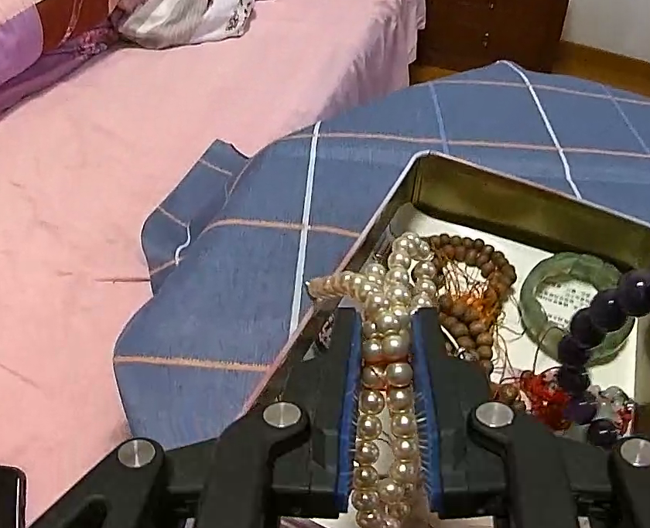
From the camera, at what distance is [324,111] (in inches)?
27.13

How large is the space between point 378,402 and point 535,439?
0.050 m

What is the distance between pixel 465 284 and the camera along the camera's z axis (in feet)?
0.793

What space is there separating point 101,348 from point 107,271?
8.7 cm

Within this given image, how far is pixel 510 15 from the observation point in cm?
140.4

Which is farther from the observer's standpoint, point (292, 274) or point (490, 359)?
point (292, 274)

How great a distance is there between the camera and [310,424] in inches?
3.26

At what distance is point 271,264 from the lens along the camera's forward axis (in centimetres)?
24.7

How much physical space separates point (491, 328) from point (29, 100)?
2.602 feet

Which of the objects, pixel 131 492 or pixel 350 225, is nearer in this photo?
pixel 131 492

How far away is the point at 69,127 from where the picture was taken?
1.995 ft

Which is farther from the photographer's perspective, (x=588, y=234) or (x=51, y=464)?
(x=51, y=464)

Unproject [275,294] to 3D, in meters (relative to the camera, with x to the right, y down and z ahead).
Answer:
(-0.024, 0.015, 0.235)

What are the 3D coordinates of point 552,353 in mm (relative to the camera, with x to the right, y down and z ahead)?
(108, 46, 210)

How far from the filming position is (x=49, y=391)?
13.79 inches

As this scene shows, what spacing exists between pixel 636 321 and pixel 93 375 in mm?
395

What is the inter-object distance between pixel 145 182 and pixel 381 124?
317 mm

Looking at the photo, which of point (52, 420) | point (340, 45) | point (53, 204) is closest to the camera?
point (52, 420)

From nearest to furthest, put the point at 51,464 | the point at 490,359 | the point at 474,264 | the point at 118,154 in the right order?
the point at 490,359, the point at 474,264, the point at 51,464, the point at 118,154

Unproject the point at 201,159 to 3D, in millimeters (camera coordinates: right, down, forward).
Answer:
(-144, -116, 528)

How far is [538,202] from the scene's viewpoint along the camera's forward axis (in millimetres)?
238

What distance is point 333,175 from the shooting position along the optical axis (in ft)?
0.967

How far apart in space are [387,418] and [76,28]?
0.856 metres
